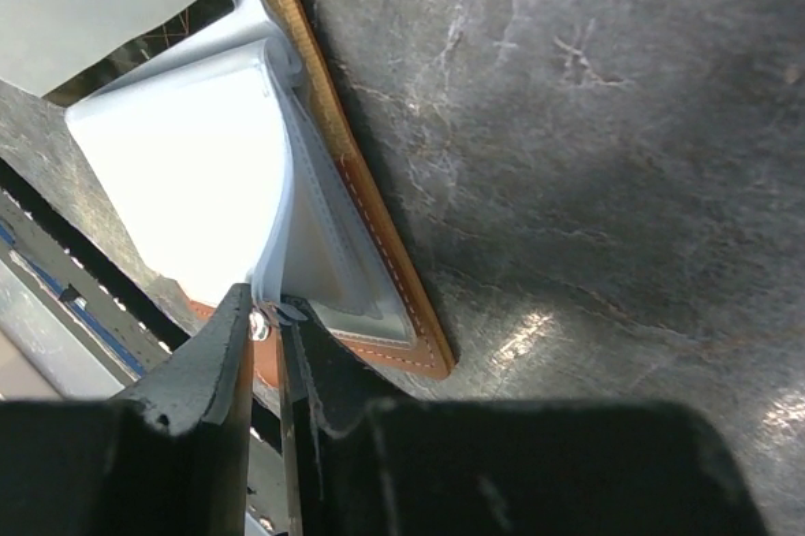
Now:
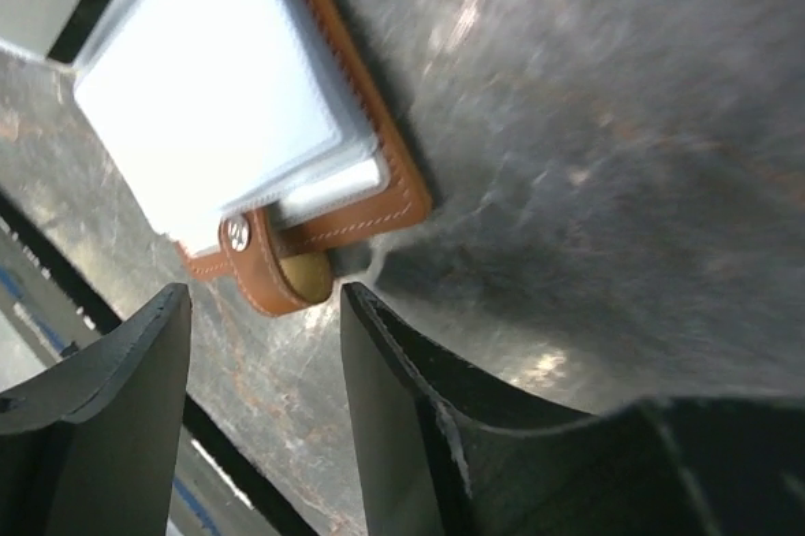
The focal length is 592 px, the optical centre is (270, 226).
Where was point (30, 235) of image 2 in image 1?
[7, 179]
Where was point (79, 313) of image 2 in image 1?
[67, 254]
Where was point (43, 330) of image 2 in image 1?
[40, 275]
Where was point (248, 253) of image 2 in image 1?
moved
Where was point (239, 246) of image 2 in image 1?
moved
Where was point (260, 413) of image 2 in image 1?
hidden
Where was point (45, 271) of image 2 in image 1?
[27, 214]
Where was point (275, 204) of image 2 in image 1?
moved
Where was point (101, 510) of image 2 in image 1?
on the gripper
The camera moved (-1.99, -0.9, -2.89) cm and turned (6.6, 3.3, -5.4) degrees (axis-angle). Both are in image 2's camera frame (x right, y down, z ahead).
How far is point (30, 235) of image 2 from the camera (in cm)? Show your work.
In image 1: (7, 179)
Lens distortion: small
Without the rotation = (7, 179) rotated by (-6.6, -3.3, 5.4) degrees = (-31, 220)
Disparity in x = -31 - 30 = -61 px
Pixels from centre = -31 - 270 = -301 px
Depth = (focal length * move right - pixels from centre * move ahead) / disparity = (592 * (-1.99) - (-301) * (-2.89)) / (-61) = (-1178.08 - 869.89) / (-61) = -2047.97 / (-61) = 33.6 cm
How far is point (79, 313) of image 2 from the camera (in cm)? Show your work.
In image 1: (67, 254)
Lens distortion: small
Without the rotation = (67, 254) rotated by (-6.6, -3.3, 5.4) degrees = (21, 303)
Disparity in x = 21 - 79 = -58 px
Pixels from centre = 21 - 270 = -249 px
Depth = (focal length * move right - pixels from centre * move ahead) / disparity = (592 * (-1.99) - (-249) * (-2.89)) / (-58) = (-1178.08 - 719.61) / (-58) = -1897.69 / (-58) = 32.7 cm
